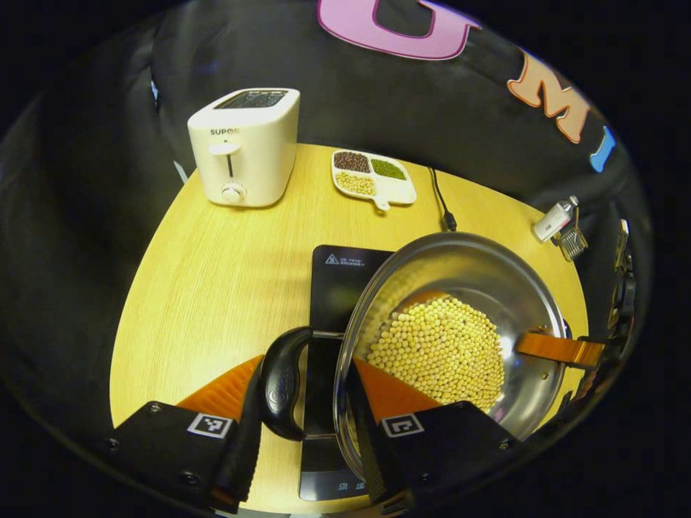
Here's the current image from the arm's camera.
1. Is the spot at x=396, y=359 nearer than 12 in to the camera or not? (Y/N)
Y
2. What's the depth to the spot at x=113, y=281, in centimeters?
approximately 35.6 cm
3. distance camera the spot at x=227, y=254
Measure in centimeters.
approximately 26.5 cm
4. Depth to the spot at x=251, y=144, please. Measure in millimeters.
approximately 216 mm
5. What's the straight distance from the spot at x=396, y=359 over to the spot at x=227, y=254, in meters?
approximately 0.239 m
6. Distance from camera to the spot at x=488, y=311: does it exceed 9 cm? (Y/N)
Y
